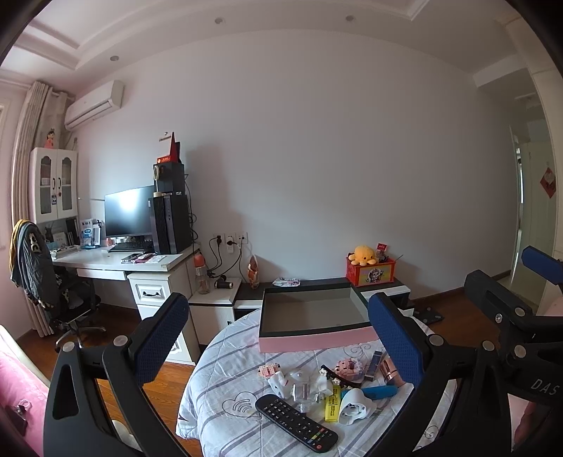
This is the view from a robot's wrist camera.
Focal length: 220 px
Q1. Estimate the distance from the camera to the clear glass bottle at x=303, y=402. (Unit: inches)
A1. 11.0 inches

